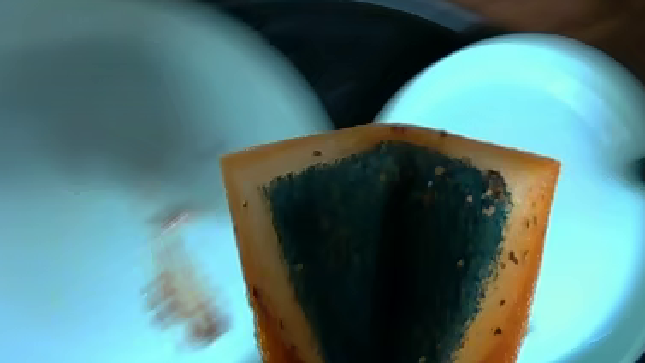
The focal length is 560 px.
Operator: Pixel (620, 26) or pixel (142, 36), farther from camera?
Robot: pixel (620, 26)
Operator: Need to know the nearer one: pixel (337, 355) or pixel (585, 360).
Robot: pixel (337, 355)
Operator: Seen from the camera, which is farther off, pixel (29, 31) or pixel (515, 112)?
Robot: pixel (515, 112)
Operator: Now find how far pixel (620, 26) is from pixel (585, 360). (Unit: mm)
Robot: 210
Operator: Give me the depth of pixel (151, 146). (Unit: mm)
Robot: 245
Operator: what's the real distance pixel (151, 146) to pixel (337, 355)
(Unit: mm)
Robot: 188
